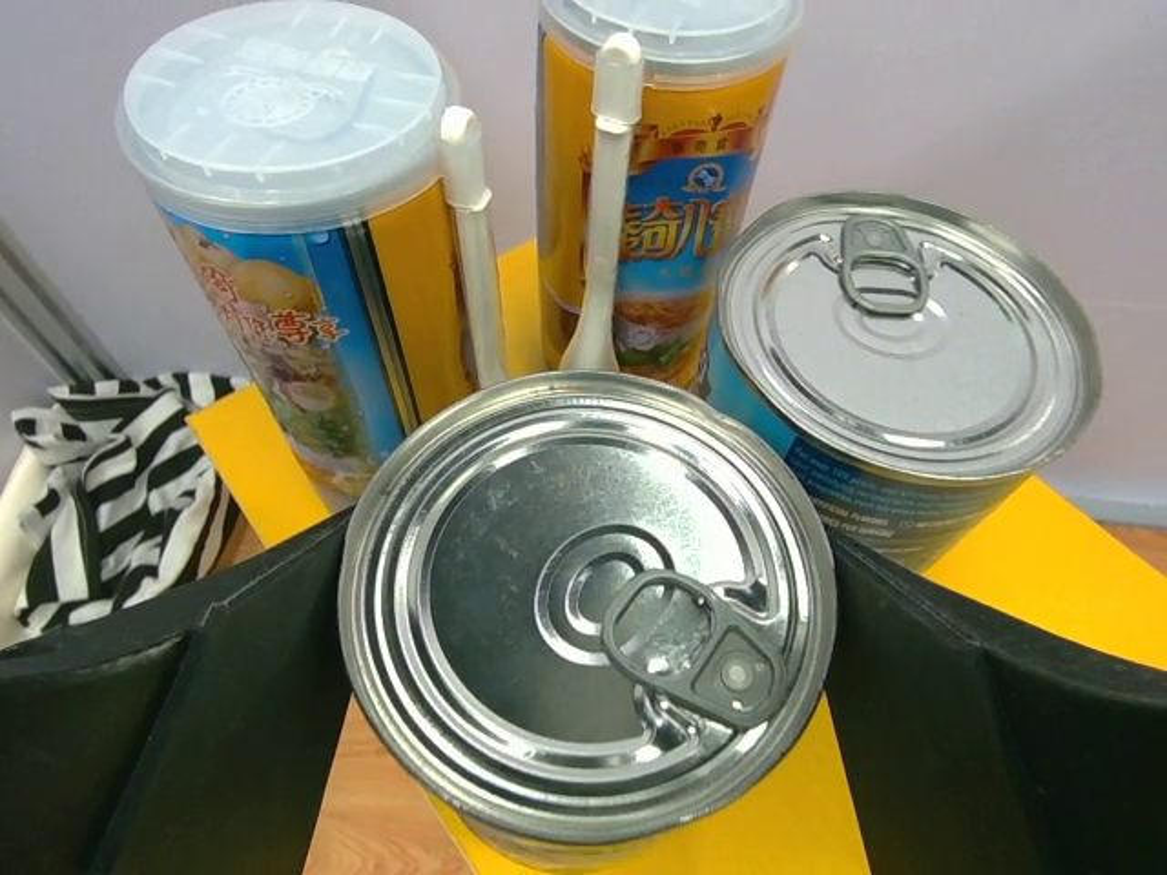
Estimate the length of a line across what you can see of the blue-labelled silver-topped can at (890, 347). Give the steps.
True span ≈ 8.4 cm
Opposite edges: (762, 215), (1021, 482)
Span in the image = sqrt((1021 - 762)^2 + (482 - 215)^2) = 372 px
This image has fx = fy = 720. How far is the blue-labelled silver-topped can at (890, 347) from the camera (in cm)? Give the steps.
Depth = focal length * true span / span in the image = 720 * 8.4 / 372 = 16.3 cm
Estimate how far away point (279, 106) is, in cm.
13.5
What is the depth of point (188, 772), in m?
0.080
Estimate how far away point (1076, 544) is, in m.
0.254
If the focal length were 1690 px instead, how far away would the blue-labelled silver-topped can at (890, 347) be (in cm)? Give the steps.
Depth = focal length * true span / span in the image = 1690 * 8.4 / 372 = 38.2 cm
